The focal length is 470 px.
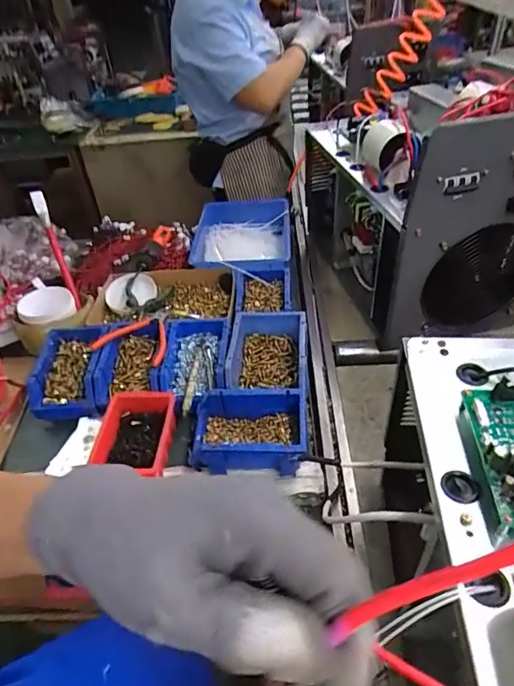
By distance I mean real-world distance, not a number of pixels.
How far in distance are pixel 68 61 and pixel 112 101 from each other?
39.0 centimetres

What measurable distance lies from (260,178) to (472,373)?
1054 millimetres

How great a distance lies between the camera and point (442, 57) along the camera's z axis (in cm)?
239.3

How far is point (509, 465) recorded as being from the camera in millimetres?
346

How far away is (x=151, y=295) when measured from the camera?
91.4 cm

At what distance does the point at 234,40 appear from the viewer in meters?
1.178

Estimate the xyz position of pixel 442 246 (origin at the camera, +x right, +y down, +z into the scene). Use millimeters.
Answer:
(285, -148, 719)

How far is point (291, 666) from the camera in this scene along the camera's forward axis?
14.9cm

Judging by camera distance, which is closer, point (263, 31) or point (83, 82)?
point (263, 31)

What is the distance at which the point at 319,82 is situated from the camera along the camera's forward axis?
5.165 feet

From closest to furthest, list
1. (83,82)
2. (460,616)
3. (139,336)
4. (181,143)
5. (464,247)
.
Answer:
(460,616) → (464,247) → (139,336) → (181,143) → (83,82)

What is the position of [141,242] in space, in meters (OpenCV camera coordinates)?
(-0.283, -0.247, 1.145)

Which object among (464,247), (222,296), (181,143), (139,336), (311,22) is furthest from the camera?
(181,143)

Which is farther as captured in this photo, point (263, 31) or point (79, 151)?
point (79, 151)

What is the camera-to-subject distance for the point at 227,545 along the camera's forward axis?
167mm

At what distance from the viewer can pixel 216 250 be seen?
3.556 feet

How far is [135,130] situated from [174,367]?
136.2cm

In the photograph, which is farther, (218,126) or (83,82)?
(83,82)

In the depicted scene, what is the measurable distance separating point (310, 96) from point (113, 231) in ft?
3.088

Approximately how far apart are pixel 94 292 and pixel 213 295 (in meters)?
0.260

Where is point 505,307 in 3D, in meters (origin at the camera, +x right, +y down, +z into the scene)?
(0.446, -0.063, 0.840)

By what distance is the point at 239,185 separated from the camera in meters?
1.382

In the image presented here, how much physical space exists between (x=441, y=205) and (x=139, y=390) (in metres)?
0.530
